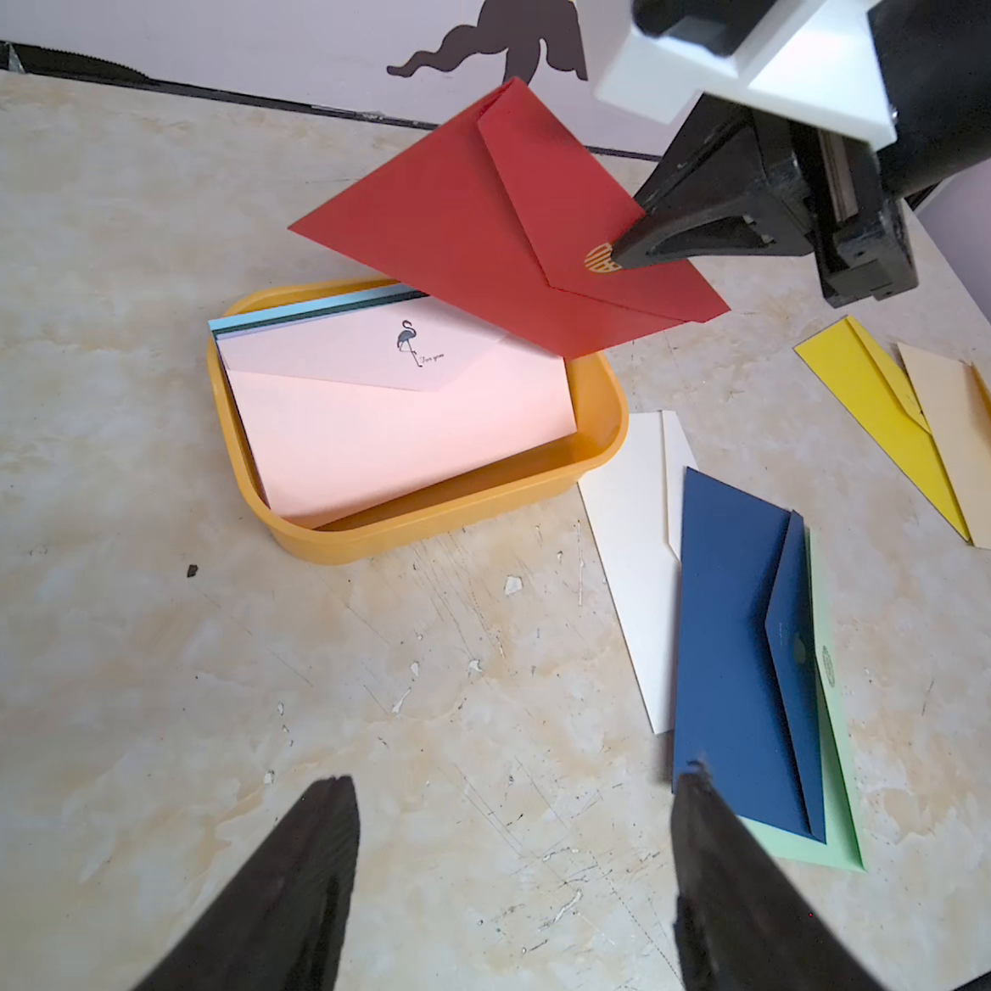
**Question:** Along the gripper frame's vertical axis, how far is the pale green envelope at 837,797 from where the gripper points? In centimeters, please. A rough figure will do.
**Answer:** 24 centimeters down

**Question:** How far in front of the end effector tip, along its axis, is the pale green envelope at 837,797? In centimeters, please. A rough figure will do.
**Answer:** 18 centimeters

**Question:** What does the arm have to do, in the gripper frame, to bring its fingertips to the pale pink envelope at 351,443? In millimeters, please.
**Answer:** 87 millimeters left, 41 millimeters down, 246 millimeters forward

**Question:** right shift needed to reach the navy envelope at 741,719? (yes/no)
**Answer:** yes

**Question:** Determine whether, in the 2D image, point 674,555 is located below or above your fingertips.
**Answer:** above

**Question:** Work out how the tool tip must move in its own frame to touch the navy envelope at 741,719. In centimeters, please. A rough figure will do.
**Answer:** 16 centimeters right, 20 centimeters down, 20 centimeters forward

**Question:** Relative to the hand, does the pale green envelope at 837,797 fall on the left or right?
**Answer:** right

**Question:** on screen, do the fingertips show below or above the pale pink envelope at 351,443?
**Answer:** below

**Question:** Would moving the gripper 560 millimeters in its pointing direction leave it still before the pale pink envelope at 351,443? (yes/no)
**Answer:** no

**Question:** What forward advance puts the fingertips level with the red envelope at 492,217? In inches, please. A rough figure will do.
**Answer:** 7 inches

